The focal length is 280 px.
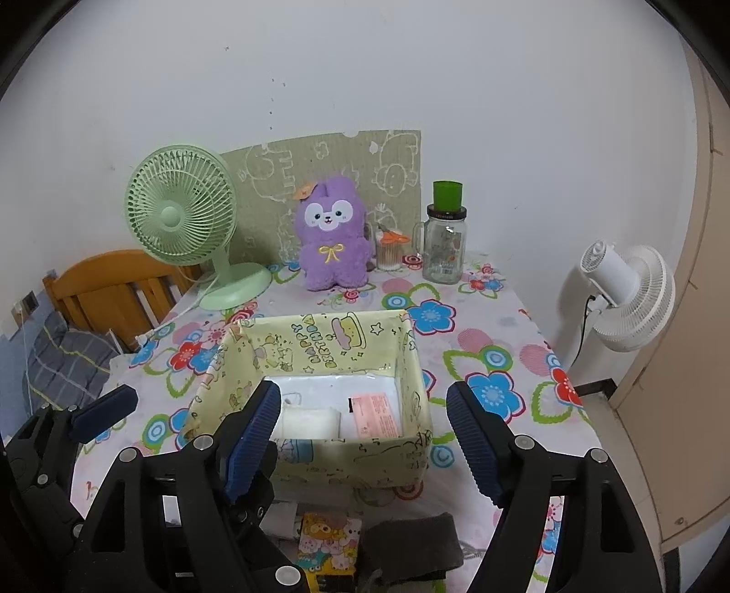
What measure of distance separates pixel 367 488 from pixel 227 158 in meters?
0.641

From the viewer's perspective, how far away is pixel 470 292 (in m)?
0.483

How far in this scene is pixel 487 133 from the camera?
458 mm

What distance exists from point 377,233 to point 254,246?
292mm

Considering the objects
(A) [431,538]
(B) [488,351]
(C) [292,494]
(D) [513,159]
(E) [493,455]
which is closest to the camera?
(E) [493,455]

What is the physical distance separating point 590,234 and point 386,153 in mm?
588

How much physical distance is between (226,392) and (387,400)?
0.555ft

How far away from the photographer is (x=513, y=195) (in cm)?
53.2

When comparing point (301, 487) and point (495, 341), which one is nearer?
point (301, 487)

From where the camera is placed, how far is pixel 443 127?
1.509 ft

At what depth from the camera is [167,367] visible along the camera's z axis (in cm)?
37.2

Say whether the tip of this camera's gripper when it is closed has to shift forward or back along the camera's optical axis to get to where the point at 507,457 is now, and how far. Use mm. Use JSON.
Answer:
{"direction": "back", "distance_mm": 64}

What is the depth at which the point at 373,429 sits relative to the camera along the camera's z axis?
0.861ft

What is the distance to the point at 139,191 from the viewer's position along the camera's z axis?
1.034 ft

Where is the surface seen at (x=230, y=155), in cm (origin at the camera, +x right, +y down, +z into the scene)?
(-28.7, -34.1, 49.1)

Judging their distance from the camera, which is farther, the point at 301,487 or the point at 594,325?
the point at 594,325

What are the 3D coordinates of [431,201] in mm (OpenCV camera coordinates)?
(146, -236, 556)

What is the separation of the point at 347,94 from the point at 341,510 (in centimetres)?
63.5

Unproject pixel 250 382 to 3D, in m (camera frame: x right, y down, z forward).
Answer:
(-0.131, 0.081, 0.302)

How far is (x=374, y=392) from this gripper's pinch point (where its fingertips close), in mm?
192

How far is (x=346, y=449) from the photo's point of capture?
17.2cm

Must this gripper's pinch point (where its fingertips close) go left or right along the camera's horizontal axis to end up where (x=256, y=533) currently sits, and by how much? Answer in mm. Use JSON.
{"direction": "left", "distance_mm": 35}

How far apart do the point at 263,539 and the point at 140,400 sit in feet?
1.312

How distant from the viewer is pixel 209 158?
12.88 inches

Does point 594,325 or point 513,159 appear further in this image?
point 594,325

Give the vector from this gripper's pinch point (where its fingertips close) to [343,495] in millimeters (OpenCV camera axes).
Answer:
(-17, 118, 72)

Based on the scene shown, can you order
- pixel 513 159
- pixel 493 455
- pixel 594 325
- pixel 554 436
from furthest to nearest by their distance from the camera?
pixel 594 325, pixel 513 159, pixel 554 436, pixel 493 455
